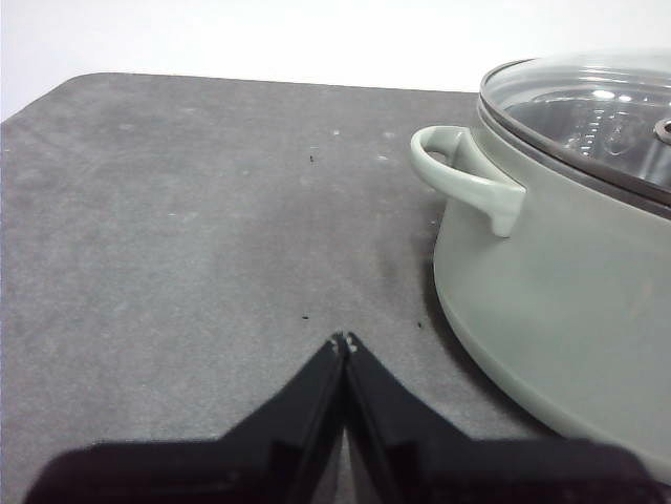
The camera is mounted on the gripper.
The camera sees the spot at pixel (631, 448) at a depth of 20 cm.
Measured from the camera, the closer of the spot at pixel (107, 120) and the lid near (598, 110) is the lid near (598, 110).
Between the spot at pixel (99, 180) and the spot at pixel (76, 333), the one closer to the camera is the spot at pixel (76, 333).
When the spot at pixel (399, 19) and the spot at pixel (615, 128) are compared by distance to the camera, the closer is the spot at pixel (615, 128).
